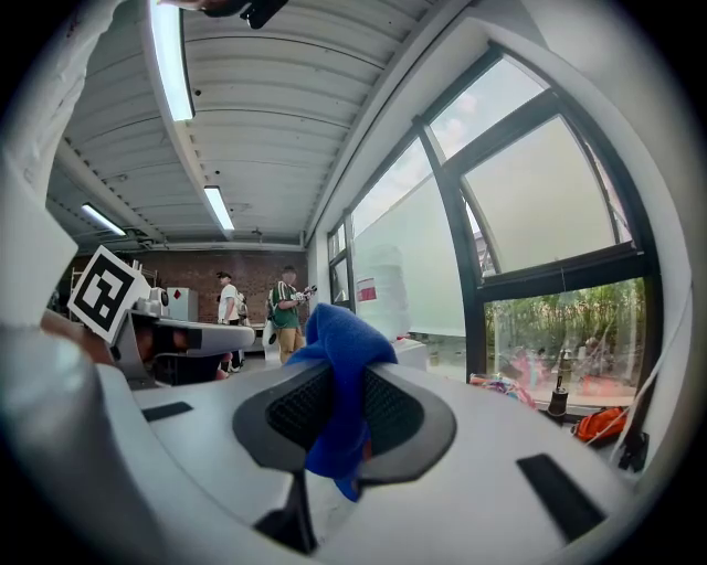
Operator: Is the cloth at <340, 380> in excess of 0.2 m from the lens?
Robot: No
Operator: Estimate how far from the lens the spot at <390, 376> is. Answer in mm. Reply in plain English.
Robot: The spot at <390, 376> appears at a camera distance of 75 mm.
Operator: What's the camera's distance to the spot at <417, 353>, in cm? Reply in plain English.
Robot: The spot at <417, 353> is at a depth of 69.2 cm.
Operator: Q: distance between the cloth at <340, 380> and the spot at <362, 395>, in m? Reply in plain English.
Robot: The real-world distance between the cloth at <340, 380> and the spot at <362, 395> is approximately 0.019 m.
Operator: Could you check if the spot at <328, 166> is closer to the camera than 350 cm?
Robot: Yes
